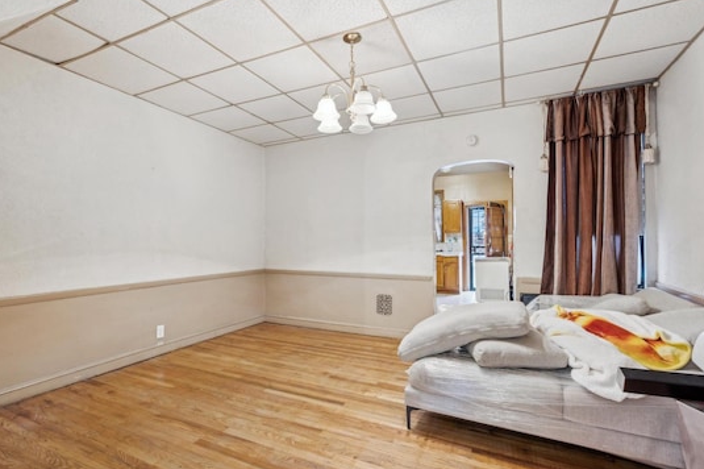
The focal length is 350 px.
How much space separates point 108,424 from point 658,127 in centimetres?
516

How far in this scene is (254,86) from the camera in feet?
11.0

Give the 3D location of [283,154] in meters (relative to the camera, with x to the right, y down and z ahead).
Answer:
(-1.04, -1.18, 5.27)

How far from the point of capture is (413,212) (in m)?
4.50

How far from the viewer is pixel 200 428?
2.19 m

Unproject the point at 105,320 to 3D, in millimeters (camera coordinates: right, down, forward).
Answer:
(-2309, 808, 3133)

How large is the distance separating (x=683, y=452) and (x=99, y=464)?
2787 mm

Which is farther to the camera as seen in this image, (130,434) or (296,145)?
(296,145)

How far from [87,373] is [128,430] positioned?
3.98 ft

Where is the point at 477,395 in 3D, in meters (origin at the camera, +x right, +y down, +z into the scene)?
(0.71, 0.93, 2.04)

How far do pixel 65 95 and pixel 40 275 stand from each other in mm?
1542

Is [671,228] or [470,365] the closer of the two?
[470,365]

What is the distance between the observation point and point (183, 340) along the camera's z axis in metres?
3.89

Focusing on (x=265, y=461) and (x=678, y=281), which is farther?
(x=678, y=281)

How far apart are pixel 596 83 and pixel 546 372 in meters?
2.87

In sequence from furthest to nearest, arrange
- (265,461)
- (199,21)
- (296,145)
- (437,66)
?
1. (296,145)
2. (437,66)
3. (199,21)
4. (265,461)

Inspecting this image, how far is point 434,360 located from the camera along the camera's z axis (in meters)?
2.21

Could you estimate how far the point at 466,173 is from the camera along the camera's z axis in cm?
863

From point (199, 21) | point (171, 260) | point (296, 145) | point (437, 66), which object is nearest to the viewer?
point (199, 21)

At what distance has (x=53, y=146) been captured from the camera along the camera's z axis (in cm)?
282

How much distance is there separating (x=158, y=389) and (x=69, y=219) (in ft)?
5.41

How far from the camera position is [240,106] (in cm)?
381

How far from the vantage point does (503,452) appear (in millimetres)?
2008
